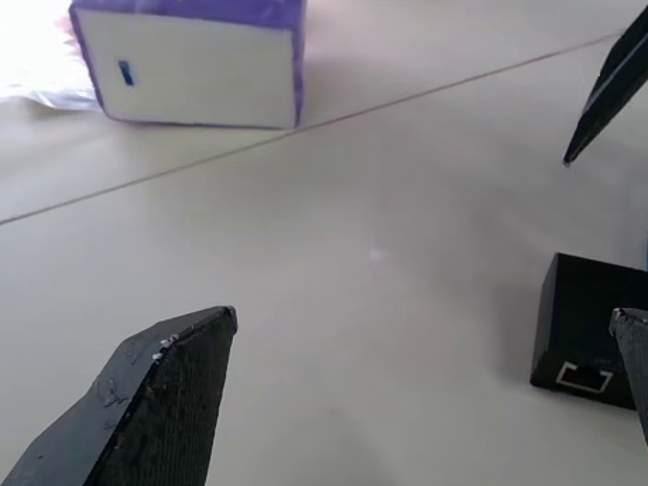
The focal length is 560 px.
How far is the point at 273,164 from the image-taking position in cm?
25.9

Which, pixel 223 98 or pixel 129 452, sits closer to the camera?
pixel 129 452

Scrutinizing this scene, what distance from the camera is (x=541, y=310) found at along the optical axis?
183 millimetres

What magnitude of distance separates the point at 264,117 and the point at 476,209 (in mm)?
110

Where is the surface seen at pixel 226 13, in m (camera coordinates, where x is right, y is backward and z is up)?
(-0.039, -0.236, 0.093)

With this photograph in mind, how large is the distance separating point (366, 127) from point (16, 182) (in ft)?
0.522

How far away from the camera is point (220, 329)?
96 millimetres

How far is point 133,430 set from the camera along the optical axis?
2.54 inches

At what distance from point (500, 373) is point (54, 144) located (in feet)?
0.730

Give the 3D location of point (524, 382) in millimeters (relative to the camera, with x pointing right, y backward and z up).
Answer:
(63, -167, -44)

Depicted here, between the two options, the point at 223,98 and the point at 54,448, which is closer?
the point at 54,448

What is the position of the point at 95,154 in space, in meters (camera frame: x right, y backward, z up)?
(-0.103, -0.264, 0.040)

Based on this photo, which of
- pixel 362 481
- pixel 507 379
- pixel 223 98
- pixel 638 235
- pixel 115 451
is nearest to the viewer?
pixel 115 451

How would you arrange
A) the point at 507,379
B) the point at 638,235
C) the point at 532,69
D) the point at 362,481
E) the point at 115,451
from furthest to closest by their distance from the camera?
1. the point at 532,69
2. the point at 638,235
3. the point at 507,379
4. the point at 362,481
5. the point at 115,451

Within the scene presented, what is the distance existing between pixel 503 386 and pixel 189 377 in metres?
0.116

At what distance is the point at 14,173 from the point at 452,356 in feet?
0.660

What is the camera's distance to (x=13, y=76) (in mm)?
311

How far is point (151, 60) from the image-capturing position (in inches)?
9.83

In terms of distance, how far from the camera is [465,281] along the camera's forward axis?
201mm

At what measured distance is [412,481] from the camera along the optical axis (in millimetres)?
139

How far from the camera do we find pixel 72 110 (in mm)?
292

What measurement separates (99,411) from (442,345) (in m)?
0.130

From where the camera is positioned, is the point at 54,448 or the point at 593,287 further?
the point at 593,287
